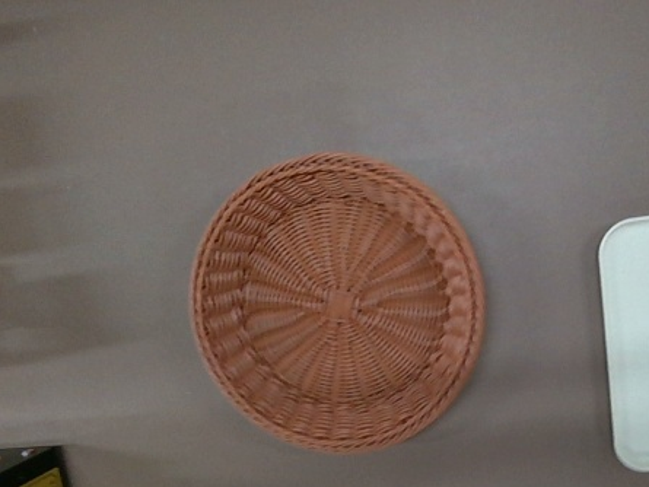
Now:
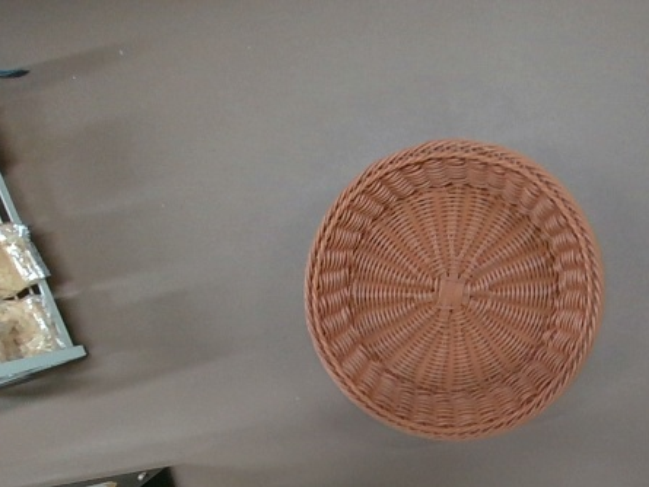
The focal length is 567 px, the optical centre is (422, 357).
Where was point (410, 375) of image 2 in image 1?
[297, 382]
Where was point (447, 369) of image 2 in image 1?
[333, 380]
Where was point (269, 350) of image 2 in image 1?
[163, 342]
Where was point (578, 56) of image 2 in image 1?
[488, 79]
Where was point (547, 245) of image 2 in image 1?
[440, 268]
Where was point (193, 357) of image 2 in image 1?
[89, 341]
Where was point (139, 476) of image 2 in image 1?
[24, 452]
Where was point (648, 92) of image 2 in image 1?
[555, 123]
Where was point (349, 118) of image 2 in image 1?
[256, 120]
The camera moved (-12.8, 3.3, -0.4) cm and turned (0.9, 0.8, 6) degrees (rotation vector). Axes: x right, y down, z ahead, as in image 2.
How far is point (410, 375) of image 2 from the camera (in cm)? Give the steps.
In image 1: (297, 382)
Lens distortion: small
Corrected for the turn = (297, 382) rotated by (-0.9, -0.8, -6) degrees = (292, 404)
Parallax in x = 292 - 410 = -118 px
Pixels from centre = 292 - 422 = -130 px
Depth = (focal length · move right - pixels from centre · move ahead) / parallax = (567 · (-12.8) - (-130) · (-0.4)) / (-118) = (-7257.6 - 52) / (-118) = -7309.6 / (-118) = 61.9 cm
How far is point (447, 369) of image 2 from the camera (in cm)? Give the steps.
In image 1: (333, 380)
Lens distortion: small
Corrected for the turn = (333, 380) rotated by (-0.9, -0.8, -6) degrees = (328, 399)
Parallax in x = 328 - 447 = -119 px
Pixels from centre = 328 - 422 = -94 px
Depth = (focal length · move right - pixels from centre · move ahead) / parallax = (567 · (-12.8) - (-94) · (-0.4)) / (-119) = (-7257.6 - 37.6) / (-119) = -7295.2 / (-119) = 61.3 cm
